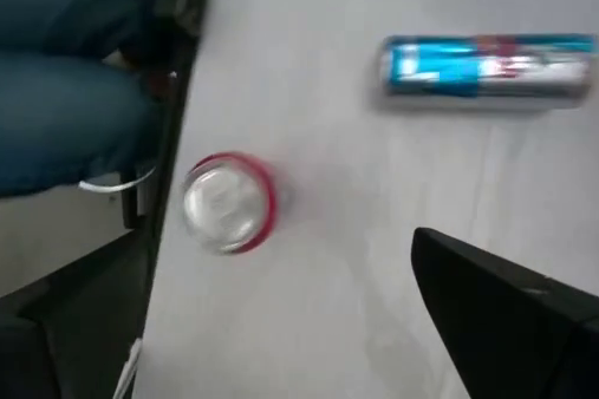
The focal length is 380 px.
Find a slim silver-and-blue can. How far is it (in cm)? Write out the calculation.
Location: (503, 72)
Edges: (488, 36), (488, 108)
Size in pixels = 108 - 36 = 72 px
True size ≈ 5.0 cm
Depth = focal length × true size / size in pixels = 380 × 5.0 / 72 = 26.4 cm
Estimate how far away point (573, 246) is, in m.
0.29
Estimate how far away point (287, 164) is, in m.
0.34
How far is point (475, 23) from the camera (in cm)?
30.8
